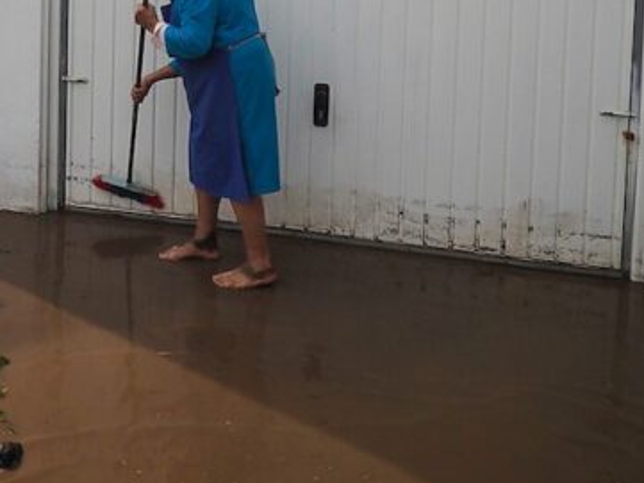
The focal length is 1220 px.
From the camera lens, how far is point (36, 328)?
4972 mm

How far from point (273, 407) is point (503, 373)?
949mm

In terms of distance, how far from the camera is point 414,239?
6164 mm

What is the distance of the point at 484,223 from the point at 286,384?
6.05 feet

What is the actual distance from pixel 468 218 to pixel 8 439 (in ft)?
9.23

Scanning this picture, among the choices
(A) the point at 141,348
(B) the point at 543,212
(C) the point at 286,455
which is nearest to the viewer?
(C) the point at 286,455

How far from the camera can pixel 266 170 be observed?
555 cm

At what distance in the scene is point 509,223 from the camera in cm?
601

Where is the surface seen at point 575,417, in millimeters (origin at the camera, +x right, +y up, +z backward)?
(854, -601, -4389)

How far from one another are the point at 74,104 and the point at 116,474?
3.13 meters

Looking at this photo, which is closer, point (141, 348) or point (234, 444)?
point (234, 444)

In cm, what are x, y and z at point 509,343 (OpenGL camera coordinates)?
(74, -40, -508)

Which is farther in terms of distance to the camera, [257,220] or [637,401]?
[257,220]

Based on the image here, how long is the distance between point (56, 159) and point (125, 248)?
2.69 ft

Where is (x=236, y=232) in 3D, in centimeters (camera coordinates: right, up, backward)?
(-45, 5, -641)

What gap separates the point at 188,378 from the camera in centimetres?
455

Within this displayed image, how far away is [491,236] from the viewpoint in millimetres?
6041

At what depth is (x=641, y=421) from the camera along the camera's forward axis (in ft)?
14.4

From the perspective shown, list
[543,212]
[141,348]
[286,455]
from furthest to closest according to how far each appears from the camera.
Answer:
[543,212] → [141,348] → [286,455]

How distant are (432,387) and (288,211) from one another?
1.95 metres

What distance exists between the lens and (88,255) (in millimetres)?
5974

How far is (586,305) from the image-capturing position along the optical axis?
18.3ft
